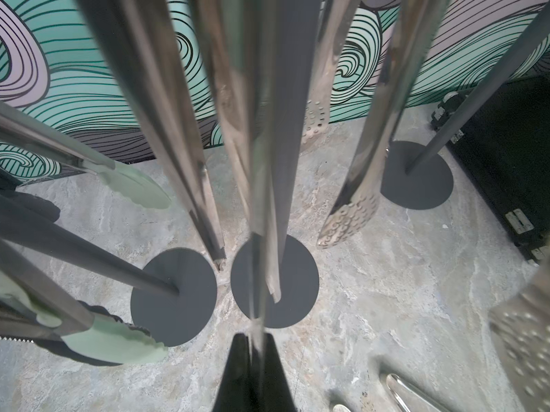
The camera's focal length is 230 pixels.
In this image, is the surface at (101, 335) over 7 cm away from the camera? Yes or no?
Yes.
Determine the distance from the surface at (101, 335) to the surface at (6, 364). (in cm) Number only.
40.5
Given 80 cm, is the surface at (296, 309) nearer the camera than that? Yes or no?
Yes.
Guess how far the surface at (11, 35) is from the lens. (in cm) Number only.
27.3
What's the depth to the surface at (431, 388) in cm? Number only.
31.9
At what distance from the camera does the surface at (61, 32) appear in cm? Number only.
28.8
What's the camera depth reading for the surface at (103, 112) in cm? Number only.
39.3
